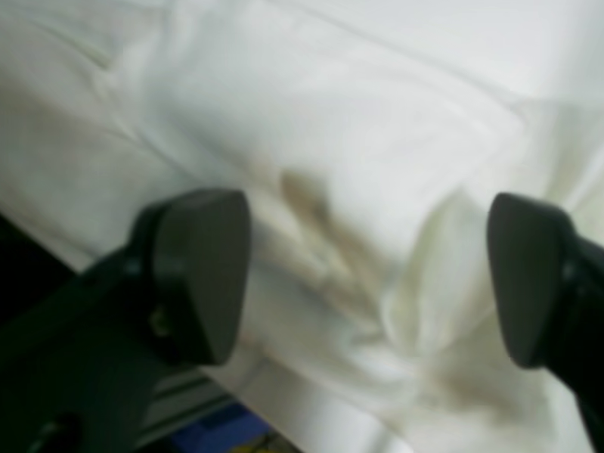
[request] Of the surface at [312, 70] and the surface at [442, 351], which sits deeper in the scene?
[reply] the surface at [312, 70]
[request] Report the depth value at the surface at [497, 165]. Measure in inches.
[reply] 6.6 inches
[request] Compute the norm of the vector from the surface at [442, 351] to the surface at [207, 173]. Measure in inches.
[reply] 6.2 inches
